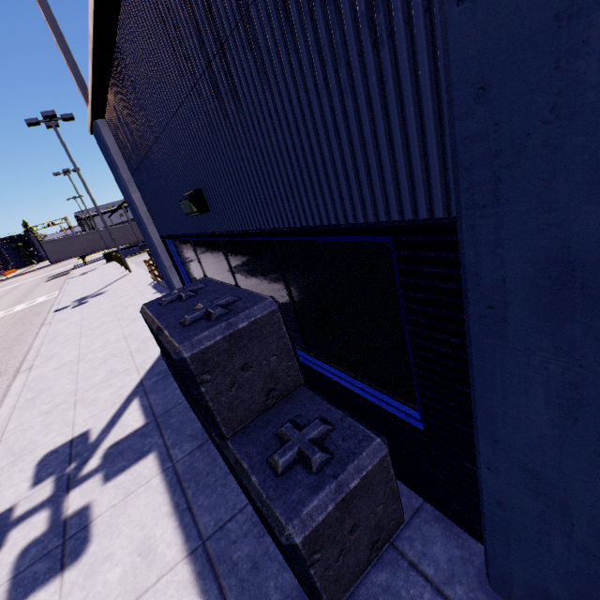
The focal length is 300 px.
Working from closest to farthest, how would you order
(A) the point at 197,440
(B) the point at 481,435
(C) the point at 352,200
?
(B) the point at 481,435 < (C) the point at 352,200 < (A) the point at 197,440

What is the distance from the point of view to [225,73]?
2217 mm

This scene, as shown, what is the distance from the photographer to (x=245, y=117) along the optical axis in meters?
2.27

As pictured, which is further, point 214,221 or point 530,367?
point 214,221

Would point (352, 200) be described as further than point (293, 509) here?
No

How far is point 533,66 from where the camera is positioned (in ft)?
2.60

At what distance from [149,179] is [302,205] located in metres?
4.40

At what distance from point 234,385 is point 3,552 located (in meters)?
3.67

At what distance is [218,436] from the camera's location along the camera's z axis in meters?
2.57

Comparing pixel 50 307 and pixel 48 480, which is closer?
pixel 48 480

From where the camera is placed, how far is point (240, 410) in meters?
2.60

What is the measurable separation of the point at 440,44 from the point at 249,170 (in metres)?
1.73

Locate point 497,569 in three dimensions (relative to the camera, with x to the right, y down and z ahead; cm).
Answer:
(126, 172, 191)

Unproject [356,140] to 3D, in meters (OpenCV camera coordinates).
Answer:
(0.30, -0.84, 1.58)

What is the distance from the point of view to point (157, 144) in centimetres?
414

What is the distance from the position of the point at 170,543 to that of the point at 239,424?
5.17 feet

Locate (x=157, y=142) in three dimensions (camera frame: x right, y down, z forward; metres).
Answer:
(-1.97, -2.17, 4.14)

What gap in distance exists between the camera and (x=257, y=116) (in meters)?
2.14

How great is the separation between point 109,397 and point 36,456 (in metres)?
1.32

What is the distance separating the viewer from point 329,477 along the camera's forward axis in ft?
6.78

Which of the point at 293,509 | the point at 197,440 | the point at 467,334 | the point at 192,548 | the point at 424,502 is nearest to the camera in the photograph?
the point at 467,334

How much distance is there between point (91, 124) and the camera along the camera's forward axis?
6086 millimetres

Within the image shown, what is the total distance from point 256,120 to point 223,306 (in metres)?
1.55
